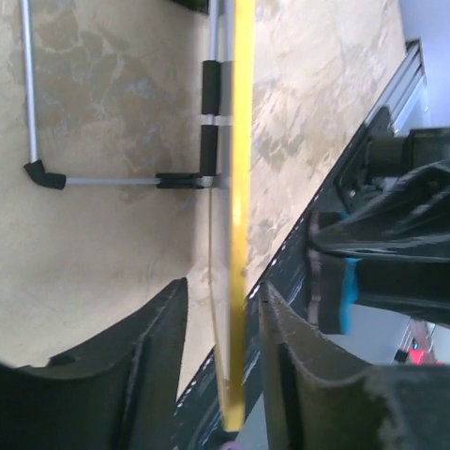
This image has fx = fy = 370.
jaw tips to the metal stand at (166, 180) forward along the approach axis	15.4 centimetres
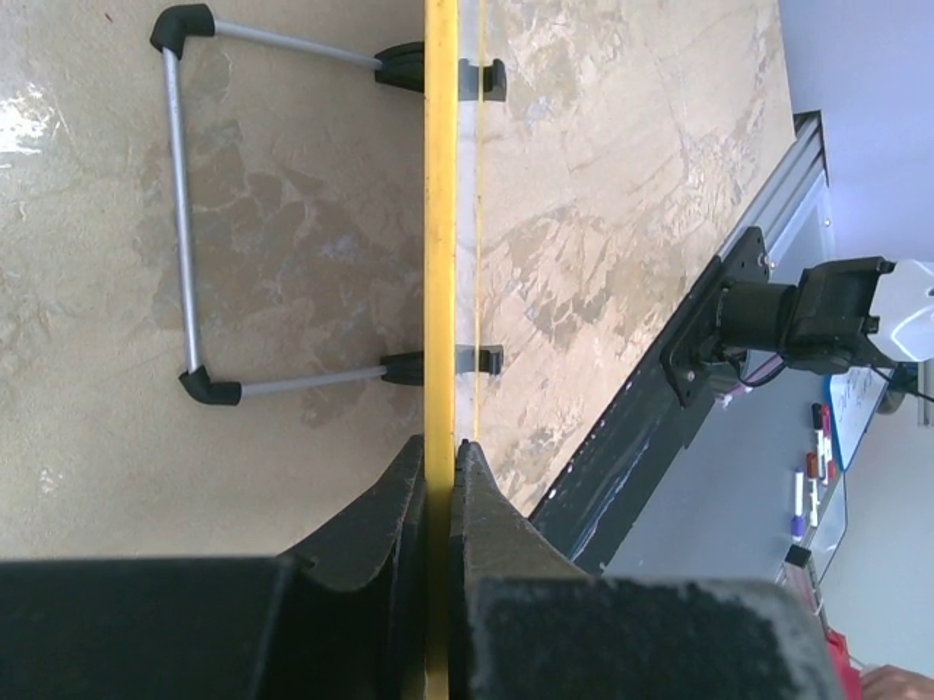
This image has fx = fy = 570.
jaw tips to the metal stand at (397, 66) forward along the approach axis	20.9 centimetres
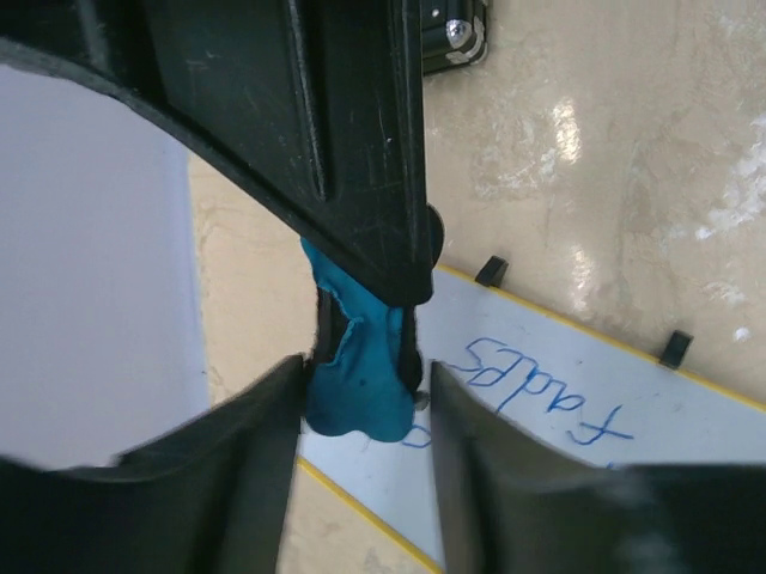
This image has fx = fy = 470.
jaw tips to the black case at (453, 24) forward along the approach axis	32.4 centimetres
